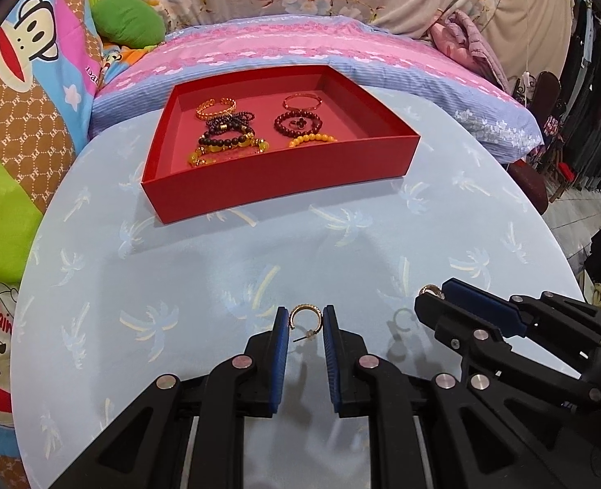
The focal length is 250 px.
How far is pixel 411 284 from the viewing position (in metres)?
0.174

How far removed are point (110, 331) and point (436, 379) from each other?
0.203 metres

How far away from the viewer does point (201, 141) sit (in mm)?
251

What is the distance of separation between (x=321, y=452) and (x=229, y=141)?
277 millimetres

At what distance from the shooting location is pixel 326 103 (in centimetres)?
33.3

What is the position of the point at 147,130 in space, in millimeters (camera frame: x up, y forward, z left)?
(170, 298, 228)

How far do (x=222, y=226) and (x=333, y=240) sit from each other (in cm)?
9.0

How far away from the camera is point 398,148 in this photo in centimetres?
20.4

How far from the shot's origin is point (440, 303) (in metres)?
0.111

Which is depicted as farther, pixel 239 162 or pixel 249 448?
pixel 239 162

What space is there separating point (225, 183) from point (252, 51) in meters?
0.457

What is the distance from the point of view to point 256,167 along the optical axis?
181mm

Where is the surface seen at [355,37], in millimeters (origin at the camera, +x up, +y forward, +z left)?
(724, 646, -189)

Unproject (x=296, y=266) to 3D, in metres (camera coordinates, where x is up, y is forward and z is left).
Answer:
(-0.016, 0.180, 0.003)

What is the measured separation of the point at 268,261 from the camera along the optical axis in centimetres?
18.1

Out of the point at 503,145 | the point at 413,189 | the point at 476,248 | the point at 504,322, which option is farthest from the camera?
the point at 503,145

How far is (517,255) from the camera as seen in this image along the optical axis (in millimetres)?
191

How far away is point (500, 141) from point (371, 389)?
0.720 meters

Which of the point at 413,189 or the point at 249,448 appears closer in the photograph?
the point at 249,448

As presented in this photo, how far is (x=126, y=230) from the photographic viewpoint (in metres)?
0.193

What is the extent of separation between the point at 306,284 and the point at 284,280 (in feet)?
0.052

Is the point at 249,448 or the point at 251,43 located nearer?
the point at 249,448

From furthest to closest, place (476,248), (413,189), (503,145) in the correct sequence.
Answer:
1. (503,145)
2. (413,189)
3. (476,248)
